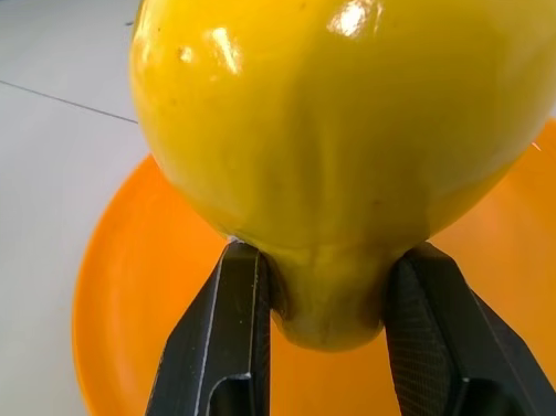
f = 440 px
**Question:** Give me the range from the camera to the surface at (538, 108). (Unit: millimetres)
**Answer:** Its depth is about 62 mm.

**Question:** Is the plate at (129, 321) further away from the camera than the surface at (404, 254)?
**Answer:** Yes.

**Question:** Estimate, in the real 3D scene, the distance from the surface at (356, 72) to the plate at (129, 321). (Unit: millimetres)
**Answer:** Close to 150 mm.

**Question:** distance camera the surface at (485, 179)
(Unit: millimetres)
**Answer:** That's 64 mm.

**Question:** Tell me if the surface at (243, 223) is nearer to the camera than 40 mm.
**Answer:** No.

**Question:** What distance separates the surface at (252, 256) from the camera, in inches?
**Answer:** Around 2.9 in.

